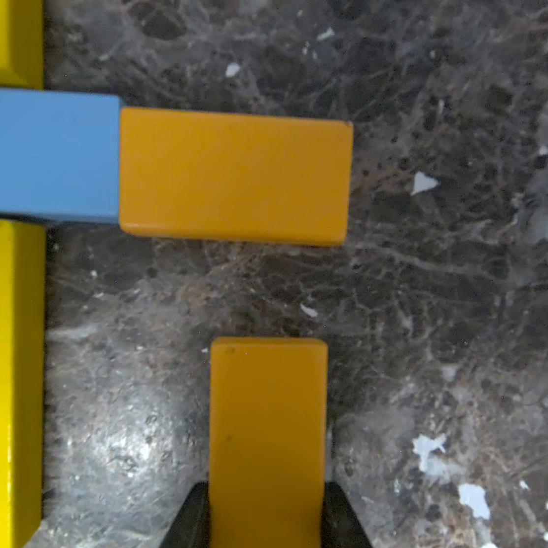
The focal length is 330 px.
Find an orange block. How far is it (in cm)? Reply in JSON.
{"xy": [223, 177], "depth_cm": 8.7}
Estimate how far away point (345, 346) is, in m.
0.107
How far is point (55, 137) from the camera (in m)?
0.085
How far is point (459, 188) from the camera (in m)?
0.103
